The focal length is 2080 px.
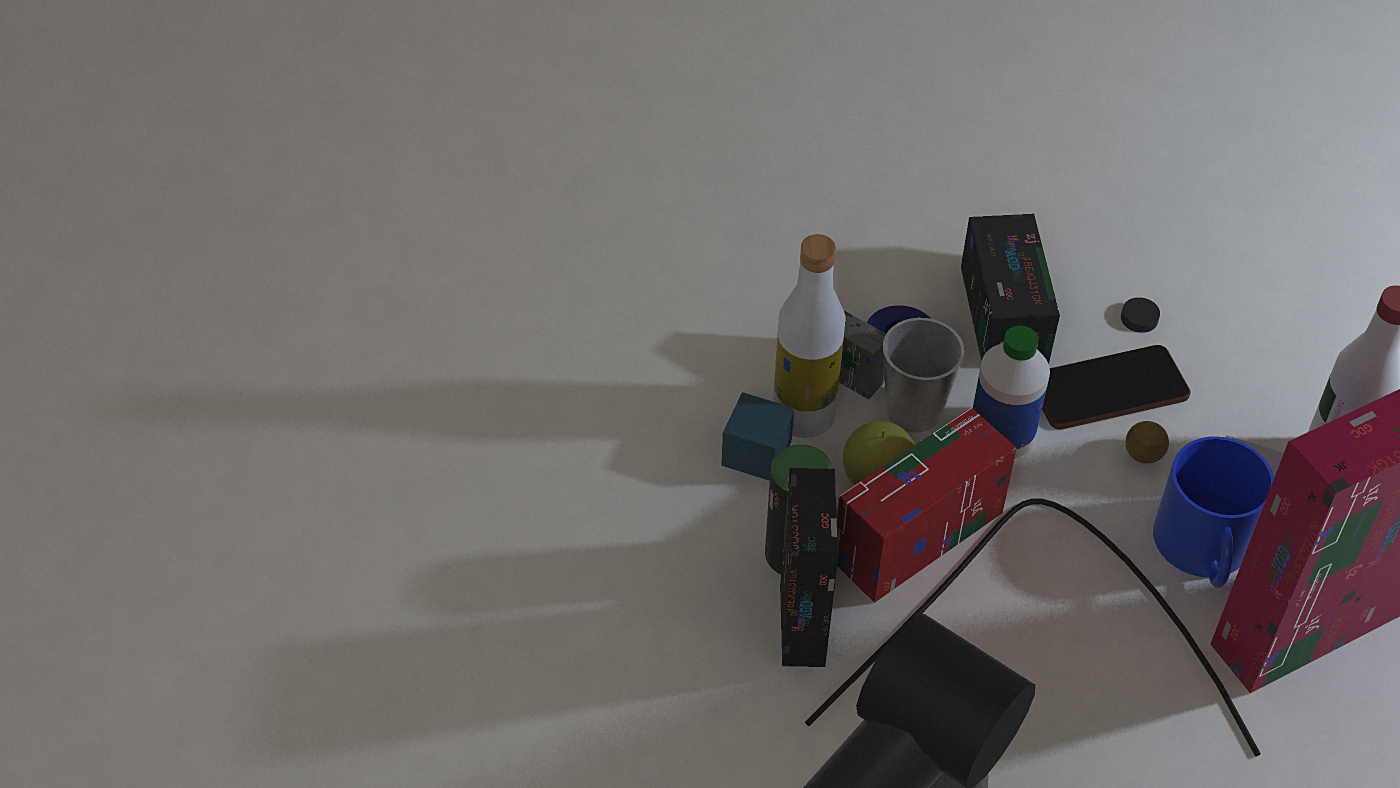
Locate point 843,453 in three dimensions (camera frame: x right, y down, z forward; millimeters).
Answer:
(131, 54, 1901)

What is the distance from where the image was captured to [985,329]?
1990 mm

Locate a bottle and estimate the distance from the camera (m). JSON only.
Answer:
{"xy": [1013, 387], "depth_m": 1.867}

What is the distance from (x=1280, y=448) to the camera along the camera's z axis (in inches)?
77.07

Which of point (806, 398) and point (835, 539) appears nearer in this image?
point (835, 539)

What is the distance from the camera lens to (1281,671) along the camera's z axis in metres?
1.788

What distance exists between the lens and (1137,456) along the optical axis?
1.924 m

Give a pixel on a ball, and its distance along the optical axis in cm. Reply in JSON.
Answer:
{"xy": [1147, 442], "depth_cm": 191.5}

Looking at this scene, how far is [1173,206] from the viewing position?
2155mm

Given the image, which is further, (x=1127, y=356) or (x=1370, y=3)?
(x=1370, y=3)

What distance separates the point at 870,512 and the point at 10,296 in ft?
2.928

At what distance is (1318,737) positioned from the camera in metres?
1.763

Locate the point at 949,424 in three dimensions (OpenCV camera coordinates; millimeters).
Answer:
(221, 27, 1843)

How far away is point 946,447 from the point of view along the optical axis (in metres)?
1.827

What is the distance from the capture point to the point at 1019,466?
194.0 cm

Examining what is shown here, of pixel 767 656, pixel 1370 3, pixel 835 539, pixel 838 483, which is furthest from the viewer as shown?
pixel 1370 3

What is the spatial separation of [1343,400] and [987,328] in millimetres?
334

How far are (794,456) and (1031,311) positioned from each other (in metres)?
0.326

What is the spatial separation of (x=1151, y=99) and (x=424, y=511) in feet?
3.042
